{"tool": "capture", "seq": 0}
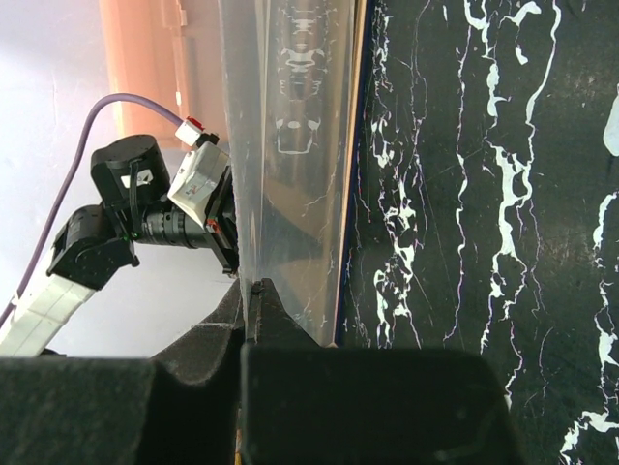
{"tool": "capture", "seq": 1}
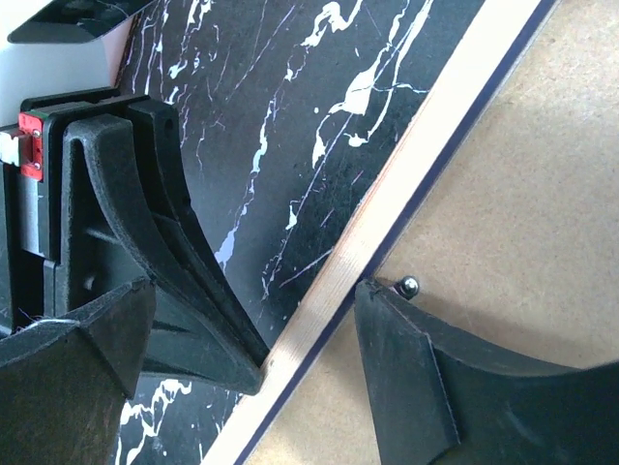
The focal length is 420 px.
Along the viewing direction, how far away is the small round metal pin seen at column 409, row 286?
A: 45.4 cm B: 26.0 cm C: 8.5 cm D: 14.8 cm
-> D
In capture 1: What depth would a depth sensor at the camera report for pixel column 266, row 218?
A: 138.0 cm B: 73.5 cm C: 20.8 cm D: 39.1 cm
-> C
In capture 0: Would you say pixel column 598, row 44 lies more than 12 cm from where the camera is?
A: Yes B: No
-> A
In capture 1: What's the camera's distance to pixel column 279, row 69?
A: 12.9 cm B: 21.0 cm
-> B
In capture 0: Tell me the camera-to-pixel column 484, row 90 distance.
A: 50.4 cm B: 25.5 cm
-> B
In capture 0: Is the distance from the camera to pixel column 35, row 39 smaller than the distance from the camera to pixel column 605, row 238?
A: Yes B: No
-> B
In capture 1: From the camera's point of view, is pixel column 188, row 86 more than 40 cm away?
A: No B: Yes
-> A
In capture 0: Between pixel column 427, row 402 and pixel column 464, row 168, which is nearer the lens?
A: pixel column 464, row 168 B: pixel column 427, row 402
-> B
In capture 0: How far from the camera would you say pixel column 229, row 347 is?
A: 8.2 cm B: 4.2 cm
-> A
